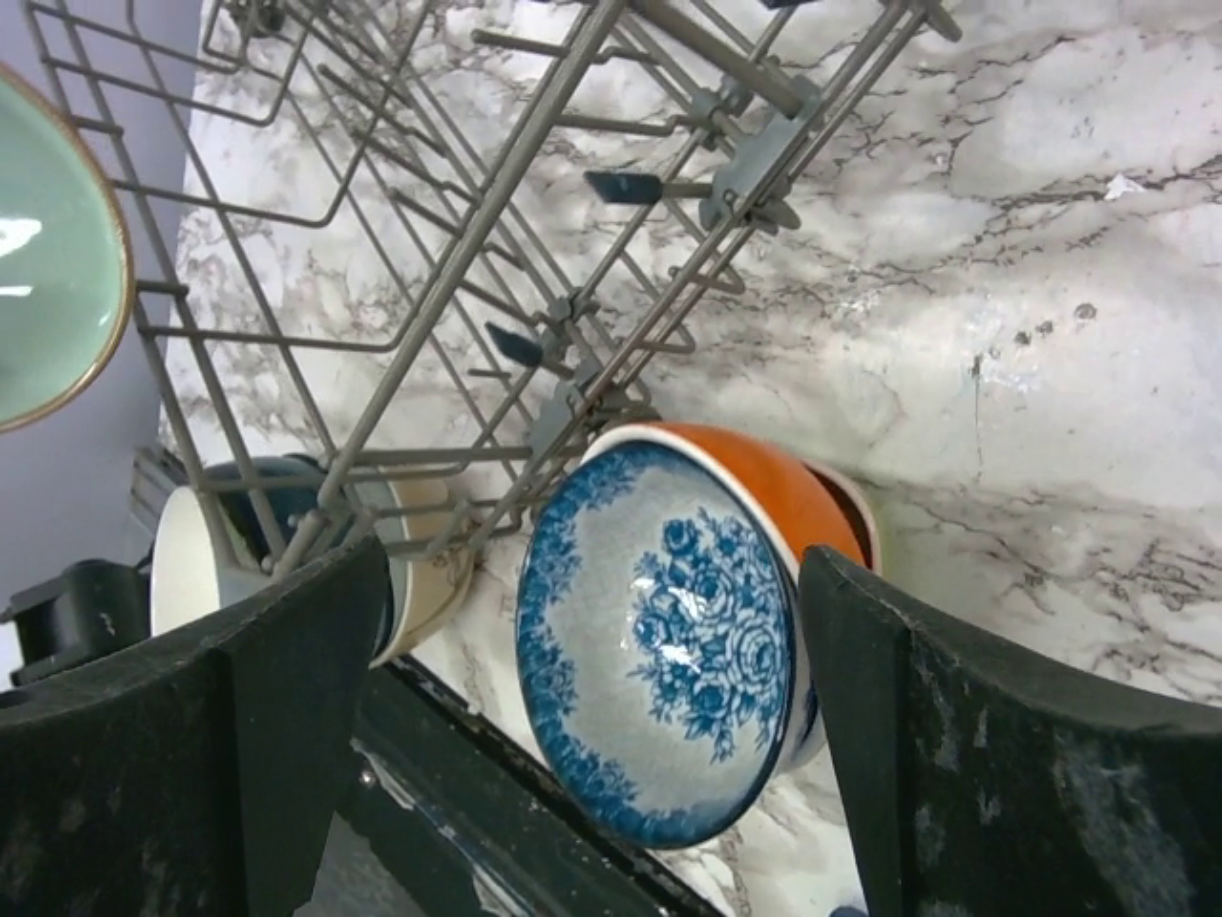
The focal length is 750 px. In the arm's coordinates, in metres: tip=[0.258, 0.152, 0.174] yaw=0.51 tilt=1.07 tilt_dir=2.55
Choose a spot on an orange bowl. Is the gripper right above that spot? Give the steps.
Orange bowl: at (791, 505)
Where the gripper would land: (752, 540)
Gap right in the image ≈ 0.007 m
Gap up in the image ≈ 0.009 m
Image right, in the arm's axes = (cos(yaw), sin(yaw)) = (cos(0.51), sin(0.51)) = (0.873, 0.488)
Image up, in the arm's axes = (-sin(yaw), cos(yaw)) = (-0.488, 0.873)
Move = gap right × image right + gap up × image up = 0.007 × (0.873, 0.488) + 0.009 × (-0.488, 0.873) = (0.002, 0.011) m
Goal = tip + move = (0.258, 0.152) + (0.002, 0.011) = (0.260, 0.163) m
Length of the move = √(0.002² + 0.011²) = 0.011 m
Lined up (within 0.02 m)? 0.011 < 0.02, so yes
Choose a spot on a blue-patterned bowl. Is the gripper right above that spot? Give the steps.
Blue-patterned bowl: at (659, 654)
Where the gripper would land: (752, 540)
Gap right in the image ≈ -0.066 m
Gap up in the image ≈ -0.048 m
Image right, in the arm's axes = (cos(yaw), sin(yaw)) = (cos(0.51), sin(0.51)) = (0.873, 0.488)
Image up, in the arm's axes = (-sin(yaw), cos(yaw)) = (-0.488, 0.873)
Move = gap right × image right + gap up × image up = -0.066 × (0.873, 0.488) + (-0.048) × (-0.488, 0.873) = (-0.034, -0.074) m
Goal = tip + move = (0.258, 0.152) + (-0.034, -0.074) = (0.224, 0.078) m
Length of the move = √((-0.034)² + (-0.074)²) = 0.081 m
Lined up (within 0.02 m)? 0.081 ≥ 0.02, so no
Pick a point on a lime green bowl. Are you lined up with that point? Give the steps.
Lime green bowl: at (65, 249)
Where the gripper would land: (752, 540)
Gap right in the image ≈ -0.173 m
Gap up in the image ≈ 0.090 m
Image right, in the arm's axes = (cos(yaw), sin(yaw)) = (cos(0.51), sin(0.51)) = (0.873, 0.488)
Image up, in the arm's axes = (-sin(yaw), cos(yaw)) = (-0.488, 0.873)
Move = gap right × image right + gap up × image up = -0.173 × (0.873, 0.488) + 0.090 × (-0.488, 0.873) = (-0.195, -0.006) m
Goal = tip + move = (0.258, 0.152) + (-0.195, -0.006) = (0.063, 0.146) m
Length of the move = √((-0.195)² + (-0.006)²) = 0.195 m
Lined up (within 0.02 m)? 0.195 ≥ 0.02, so no
